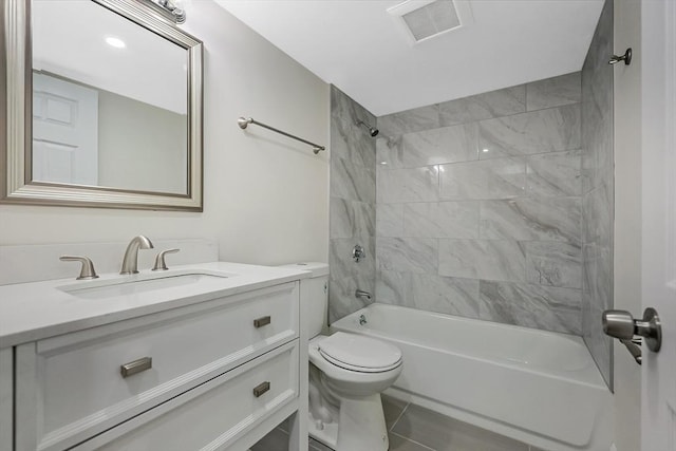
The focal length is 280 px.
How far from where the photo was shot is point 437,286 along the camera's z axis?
8.27ft

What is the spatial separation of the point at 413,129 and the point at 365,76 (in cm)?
78

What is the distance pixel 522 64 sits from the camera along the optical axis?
6.33ft

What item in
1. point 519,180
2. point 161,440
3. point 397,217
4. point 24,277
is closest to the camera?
point 161,440

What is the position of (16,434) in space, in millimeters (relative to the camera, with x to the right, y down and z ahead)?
(-530, 344, 461)

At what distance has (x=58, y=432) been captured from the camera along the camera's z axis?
516mm

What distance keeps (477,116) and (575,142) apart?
2.32ft

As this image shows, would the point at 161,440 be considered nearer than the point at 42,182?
Yes

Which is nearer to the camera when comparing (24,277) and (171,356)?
(171,356)

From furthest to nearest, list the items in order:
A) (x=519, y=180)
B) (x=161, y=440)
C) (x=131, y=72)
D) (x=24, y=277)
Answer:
(x=519, y=180)
(x=131, y=72)
(x=24, y=277)
(x=161, y=440)

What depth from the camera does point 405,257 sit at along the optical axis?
270 cm

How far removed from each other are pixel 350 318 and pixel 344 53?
1.95 m

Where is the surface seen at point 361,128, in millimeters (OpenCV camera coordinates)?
(226, -924, 2662)

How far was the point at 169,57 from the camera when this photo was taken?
1.26 m

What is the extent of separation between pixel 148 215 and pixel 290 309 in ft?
2.38

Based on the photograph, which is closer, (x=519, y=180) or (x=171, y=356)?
(x=171, y=356)

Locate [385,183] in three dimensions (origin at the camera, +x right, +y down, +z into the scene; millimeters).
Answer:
(475, -427, 2830)

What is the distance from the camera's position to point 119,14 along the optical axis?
3.60ft

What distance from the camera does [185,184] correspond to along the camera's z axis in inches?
51.4

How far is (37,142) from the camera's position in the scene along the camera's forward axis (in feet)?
2.94

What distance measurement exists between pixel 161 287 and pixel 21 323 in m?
0.57

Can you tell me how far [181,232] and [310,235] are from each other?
0.95 metres

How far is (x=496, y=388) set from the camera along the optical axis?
160 cm
